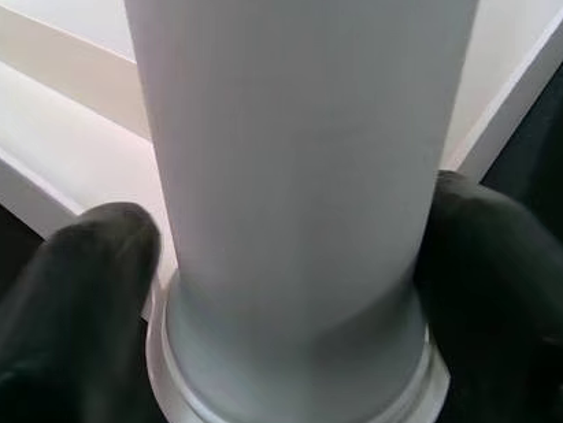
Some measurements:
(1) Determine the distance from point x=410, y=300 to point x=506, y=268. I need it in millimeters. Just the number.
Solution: 18
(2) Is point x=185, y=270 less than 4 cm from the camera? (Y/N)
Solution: N
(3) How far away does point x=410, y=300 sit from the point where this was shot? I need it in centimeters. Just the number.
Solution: 8.5
